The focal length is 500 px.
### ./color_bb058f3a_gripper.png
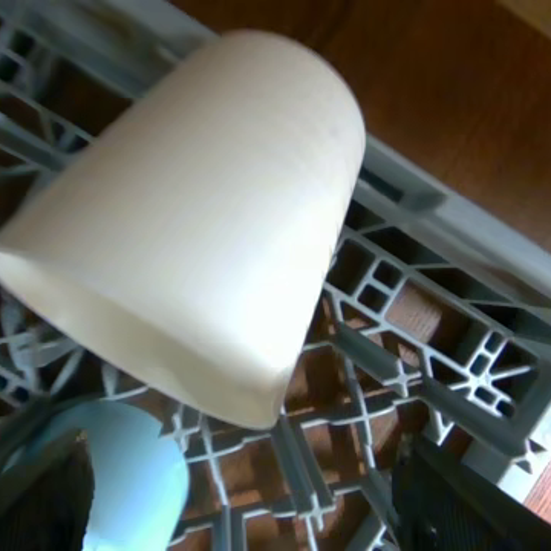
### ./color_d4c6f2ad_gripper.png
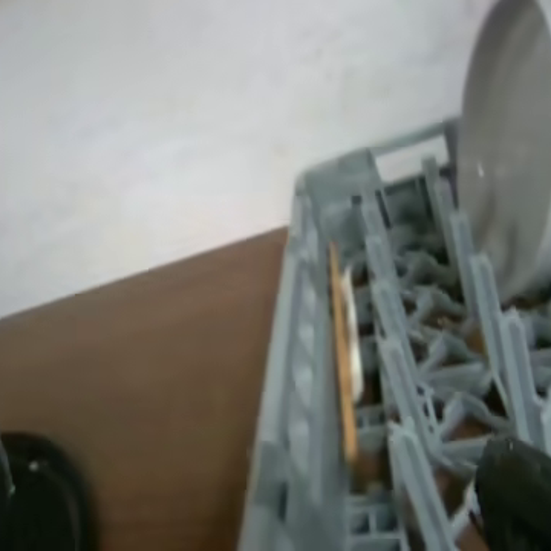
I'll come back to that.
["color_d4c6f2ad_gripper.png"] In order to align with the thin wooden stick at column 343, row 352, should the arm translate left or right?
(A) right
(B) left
A
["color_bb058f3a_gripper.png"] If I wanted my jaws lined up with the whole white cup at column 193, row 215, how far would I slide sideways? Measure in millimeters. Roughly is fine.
10 millimeters left
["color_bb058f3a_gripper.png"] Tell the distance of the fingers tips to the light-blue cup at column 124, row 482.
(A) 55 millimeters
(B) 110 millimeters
B
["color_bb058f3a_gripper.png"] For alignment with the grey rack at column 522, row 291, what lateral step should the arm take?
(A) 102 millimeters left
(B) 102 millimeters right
B
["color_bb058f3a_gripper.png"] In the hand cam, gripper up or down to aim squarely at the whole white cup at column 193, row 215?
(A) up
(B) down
A
